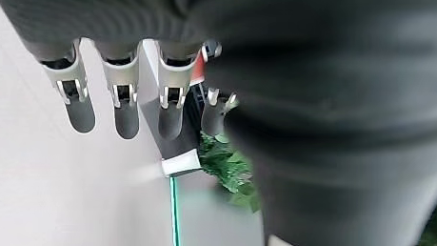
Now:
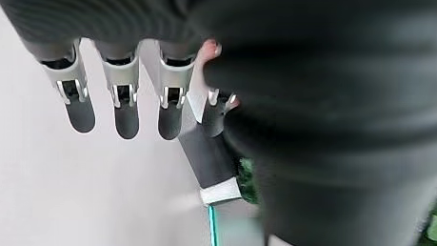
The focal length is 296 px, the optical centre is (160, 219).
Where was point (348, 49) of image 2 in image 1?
on the gripper
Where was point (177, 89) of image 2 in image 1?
on the gripper
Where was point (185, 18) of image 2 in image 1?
on the gripper
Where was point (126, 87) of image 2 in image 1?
on the gripper
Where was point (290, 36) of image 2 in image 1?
on the gripper
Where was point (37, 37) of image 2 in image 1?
on the gripper
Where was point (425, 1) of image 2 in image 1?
on the gripper
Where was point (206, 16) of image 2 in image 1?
on the gripper
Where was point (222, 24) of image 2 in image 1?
on the gripper
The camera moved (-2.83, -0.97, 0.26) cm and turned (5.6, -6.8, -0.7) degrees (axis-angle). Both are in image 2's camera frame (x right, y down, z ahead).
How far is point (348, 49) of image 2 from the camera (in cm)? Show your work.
Match in image 1: it moves with the camera, so can't triangulate
Depth by eye ≈ 4.8 cm
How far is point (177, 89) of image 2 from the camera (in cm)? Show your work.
Match in image 1: it moves with the camera, so can't triangulate
Depth by eye ≈ 16.6 cm
